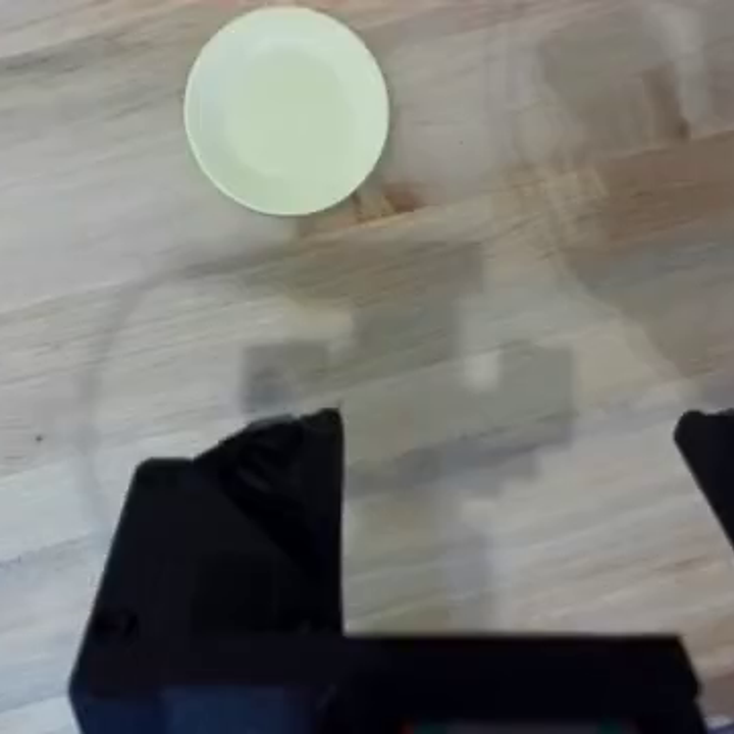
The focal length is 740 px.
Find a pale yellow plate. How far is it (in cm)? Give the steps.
Pixel: (288, 109)
Endpoints: (184, 112), (390, 112)
Span in the image = 390 - 184 = 206 px
True span ~ 11.7 cm
Distance = focal length * true span / span in the image = 740 * 11.7 / 206 = 42.0 cm
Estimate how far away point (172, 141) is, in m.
0.42
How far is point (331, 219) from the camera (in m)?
0.43
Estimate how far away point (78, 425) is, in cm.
43.6
